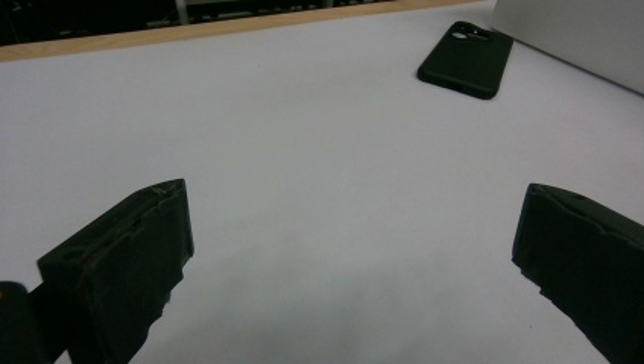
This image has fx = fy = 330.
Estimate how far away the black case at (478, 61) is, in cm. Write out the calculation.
Physical size ≈ 7.4 cm
Edges: (434, 48), (504, 70)
Apparent size = √((504 − 434)² + (70 − 48)²) = 73 px
Distance from the camera = focal length × physical size ÷ apparent size = 330 × 7.4 ÷ 73 = 33.5 cm
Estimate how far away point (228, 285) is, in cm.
15.9
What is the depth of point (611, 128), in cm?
28.4
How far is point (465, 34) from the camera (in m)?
0.392
